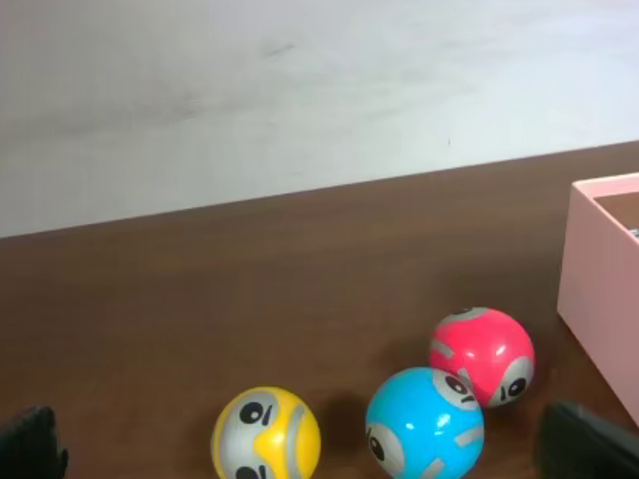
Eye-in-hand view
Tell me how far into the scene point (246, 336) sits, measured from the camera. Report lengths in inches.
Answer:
15 inches.
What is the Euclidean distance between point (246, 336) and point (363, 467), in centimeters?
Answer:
15 centimeters.
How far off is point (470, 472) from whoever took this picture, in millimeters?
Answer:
263 millimeters.
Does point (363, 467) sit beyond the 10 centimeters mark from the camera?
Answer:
Yep.
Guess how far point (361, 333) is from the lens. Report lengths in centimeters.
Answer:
37 centimeters.
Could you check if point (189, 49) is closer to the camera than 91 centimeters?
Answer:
Yep.
